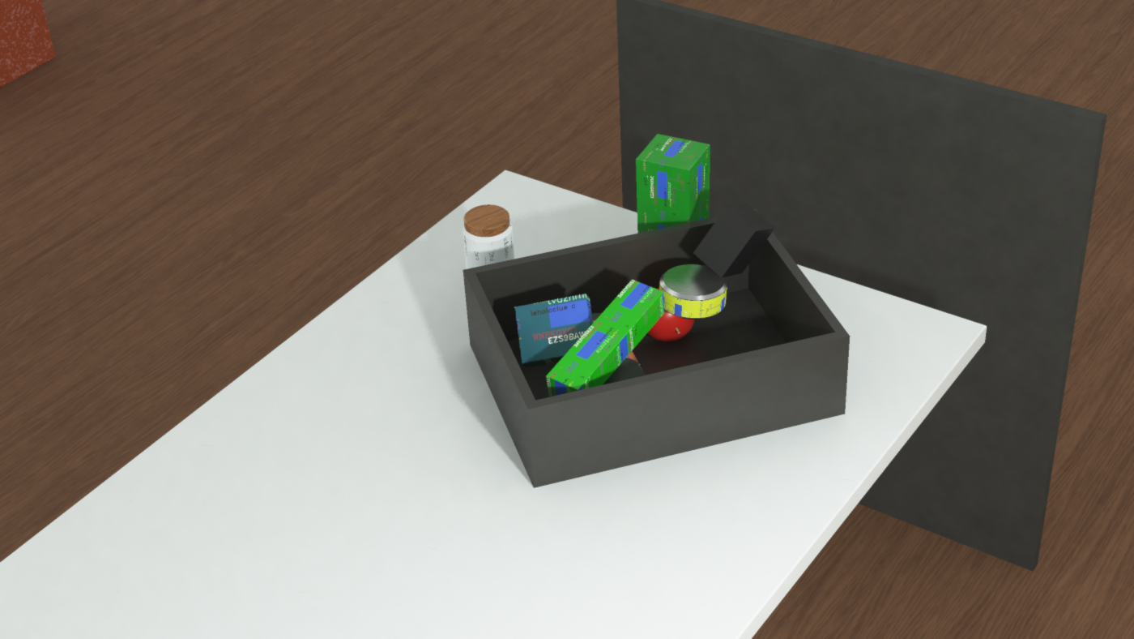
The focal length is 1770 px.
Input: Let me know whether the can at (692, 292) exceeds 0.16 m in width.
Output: no
